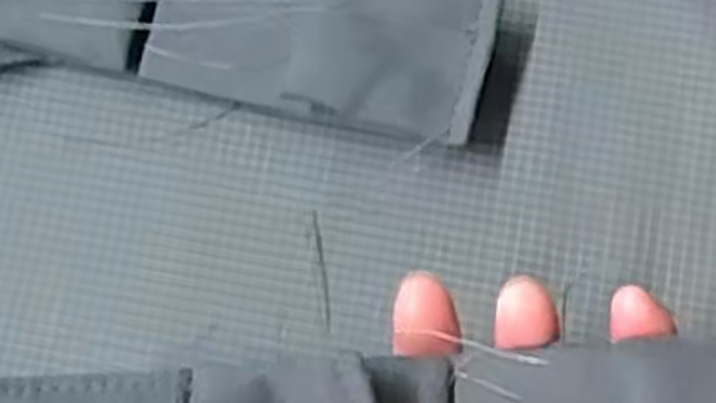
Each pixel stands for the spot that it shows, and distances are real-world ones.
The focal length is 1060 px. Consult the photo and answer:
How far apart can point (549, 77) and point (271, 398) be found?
0.428ft

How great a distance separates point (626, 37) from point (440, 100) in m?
0.060

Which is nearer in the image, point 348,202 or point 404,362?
point 404,362

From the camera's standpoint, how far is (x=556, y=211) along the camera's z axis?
0.940 ft

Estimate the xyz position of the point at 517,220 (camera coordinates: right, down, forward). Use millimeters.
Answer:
(43, 5, 287)

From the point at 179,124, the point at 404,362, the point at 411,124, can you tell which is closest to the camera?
the point at 404,362

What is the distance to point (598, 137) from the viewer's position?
29.2 centimetres

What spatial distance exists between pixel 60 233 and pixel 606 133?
157 millimetres

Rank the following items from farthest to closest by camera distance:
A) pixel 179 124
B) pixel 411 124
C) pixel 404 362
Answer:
pixel 179 124, pixel 411 124, pixel 404 362

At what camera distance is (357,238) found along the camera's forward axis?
0.292m

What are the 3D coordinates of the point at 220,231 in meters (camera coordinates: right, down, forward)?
(-0.038, 0.008, 0.303)

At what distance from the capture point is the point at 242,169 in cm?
30.4

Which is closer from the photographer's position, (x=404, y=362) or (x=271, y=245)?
(x=404, y=362)

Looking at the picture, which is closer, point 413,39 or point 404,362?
point 404,362

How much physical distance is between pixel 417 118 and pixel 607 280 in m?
0.067

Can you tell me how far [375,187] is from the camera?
294mm

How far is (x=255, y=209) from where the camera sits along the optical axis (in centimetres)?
30.2

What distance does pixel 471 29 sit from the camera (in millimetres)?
287

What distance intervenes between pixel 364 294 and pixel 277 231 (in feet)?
0.103

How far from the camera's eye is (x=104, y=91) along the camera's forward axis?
31.3 cm

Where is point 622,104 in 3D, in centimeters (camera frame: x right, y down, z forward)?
(7.5, -2.8, 29.4)

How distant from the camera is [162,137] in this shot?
310 millimetres

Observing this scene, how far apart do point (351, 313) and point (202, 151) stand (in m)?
0.064
